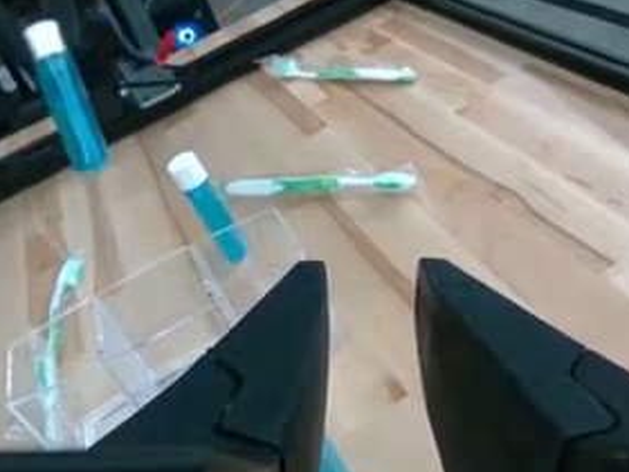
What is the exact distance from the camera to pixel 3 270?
68.2 cm

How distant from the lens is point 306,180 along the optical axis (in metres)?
0.596

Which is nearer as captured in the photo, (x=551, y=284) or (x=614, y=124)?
(x=551, y=284)

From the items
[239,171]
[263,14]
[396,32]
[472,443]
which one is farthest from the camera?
[263,14]

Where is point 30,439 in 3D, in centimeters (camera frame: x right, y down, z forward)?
(-18.8, 13.3, 49.3)

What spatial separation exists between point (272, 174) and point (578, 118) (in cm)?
25.7

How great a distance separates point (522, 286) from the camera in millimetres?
441

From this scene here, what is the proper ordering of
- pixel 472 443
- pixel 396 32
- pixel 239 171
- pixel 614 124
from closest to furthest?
1. pixel 472 443
2. pixel 614 124
3. pixel 239 171
4. pixel 396 32

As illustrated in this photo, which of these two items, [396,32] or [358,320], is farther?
[396,32]

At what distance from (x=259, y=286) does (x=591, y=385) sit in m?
0.466

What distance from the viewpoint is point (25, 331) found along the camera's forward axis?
593 mm

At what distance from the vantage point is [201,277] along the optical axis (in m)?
0.564

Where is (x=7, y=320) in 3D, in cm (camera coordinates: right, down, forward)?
(-25.5, 6.9, 61.4)

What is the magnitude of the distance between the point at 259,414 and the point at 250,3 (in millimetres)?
3696

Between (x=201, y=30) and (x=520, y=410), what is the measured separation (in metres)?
2.543

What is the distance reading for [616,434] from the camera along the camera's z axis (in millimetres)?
61

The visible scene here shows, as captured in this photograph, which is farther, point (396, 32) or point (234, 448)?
point (396, 32)

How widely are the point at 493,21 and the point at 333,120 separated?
184 millimetres

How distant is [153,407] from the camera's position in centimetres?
6.6

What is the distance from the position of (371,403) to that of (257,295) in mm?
140

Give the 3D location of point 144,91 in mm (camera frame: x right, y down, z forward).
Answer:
(-196, -168, 834)

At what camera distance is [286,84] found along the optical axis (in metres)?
0.779

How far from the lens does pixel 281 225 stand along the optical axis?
1.900ft
